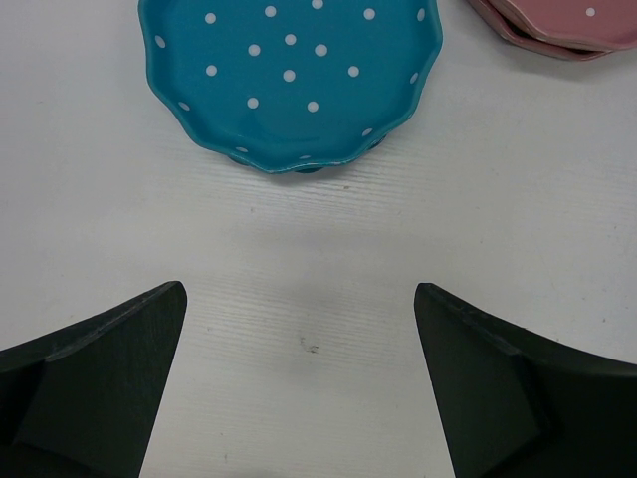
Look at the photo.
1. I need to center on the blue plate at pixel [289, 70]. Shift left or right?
Left
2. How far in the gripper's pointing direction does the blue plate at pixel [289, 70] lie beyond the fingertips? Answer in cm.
18 centimeters
